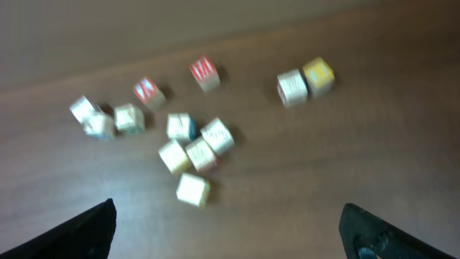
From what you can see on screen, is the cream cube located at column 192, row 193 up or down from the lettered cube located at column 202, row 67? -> Down
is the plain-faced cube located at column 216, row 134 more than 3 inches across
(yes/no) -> No
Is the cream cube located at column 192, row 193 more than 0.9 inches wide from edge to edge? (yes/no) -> Yes
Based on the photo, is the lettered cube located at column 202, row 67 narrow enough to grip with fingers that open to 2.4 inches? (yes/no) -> Yes
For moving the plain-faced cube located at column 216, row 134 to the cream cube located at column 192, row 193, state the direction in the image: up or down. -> Down
